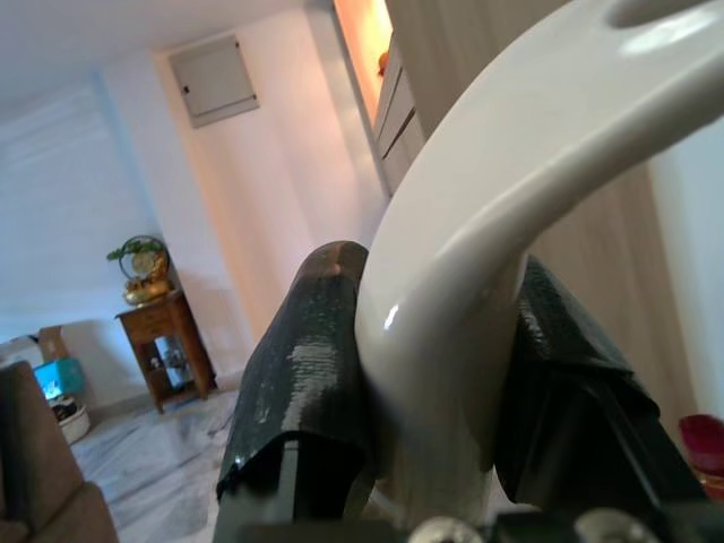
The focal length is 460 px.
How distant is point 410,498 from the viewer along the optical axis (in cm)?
7.0

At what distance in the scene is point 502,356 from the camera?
0.199 feet

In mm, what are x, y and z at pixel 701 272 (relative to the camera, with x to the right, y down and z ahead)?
(673, 15, 884)

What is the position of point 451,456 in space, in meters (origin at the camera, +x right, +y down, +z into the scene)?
(0.014, 0.028, 0.066)

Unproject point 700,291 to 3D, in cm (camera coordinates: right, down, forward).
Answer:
(68.6, 5.4, 90.4)

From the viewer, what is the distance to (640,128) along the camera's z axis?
5.2 cm

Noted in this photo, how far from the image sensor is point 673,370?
103.9 centimetres

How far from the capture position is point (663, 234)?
0.955 meters

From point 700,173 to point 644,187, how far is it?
0.119 m

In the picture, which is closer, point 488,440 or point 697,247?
point 488,440

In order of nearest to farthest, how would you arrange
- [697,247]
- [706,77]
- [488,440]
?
[706,77]
[488,440]
[697,247]

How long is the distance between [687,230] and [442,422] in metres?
1.052

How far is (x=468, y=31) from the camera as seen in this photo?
2.830ft

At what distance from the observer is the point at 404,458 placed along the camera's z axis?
65mm

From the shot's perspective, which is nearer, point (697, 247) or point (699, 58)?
point (699, 58)

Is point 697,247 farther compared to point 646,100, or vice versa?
point 697,247

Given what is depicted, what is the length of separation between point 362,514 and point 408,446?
0.016 meters

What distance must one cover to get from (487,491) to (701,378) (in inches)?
46.49

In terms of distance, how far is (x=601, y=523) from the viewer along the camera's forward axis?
6.7cm

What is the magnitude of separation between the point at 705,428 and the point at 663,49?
1126 millimetres

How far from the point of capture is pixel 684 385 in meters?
1.045

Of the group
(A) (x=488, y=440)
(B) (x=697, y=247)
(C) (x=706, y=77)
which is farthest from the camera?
(B) (x=697, y=247)

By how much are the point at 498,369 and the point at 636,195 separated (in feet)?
3.447
